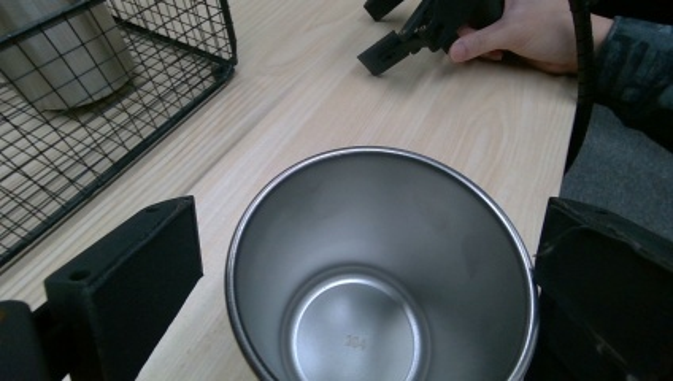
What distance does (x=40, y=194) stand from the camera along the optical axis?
0.745 feet

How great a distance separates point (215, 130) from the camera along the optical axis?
26.8 cm

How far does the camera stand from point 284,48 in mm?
335

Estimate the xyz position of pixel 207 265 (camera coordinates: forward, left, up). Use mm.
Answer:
(203, 77, -44)

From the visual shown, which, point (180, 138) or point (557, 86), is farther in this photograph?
point (557, 86)

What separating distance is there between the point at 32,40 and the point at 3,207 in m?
0.108

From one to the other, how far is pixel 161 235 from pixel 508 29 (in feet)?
1.036

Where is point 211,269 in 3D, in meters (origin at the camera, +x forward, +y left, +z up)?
(0.203, 0.074, -0.046)

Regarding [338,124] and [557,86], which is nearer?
[338,124]

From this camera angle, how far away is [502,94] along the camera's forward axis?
11.96 inches

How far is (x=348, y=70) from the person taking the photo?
0.317 metres

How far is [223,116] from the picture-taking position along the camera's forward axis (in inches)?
10.91

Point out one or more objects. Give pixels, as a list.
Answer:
- black wire basket (119, 119)
- tall steel cylinder (64, 56)
- empty steel cup (381, 262)

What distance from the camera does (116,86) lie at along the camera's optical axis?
0.273m

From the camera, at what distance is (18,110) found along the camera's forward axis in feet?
0.880

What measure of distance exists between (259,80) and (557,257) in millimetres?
283

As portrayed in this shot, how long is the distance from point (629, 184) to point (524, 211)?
1.251 meters

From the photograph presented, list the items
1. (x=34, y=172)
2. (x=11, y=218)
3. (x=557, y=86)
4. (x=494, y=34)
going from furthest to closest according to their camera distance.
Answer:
1. (x=557, y=86)
2. (x=494, y=34)
3. (x=34, y=172)
4. (x=11, y=218)
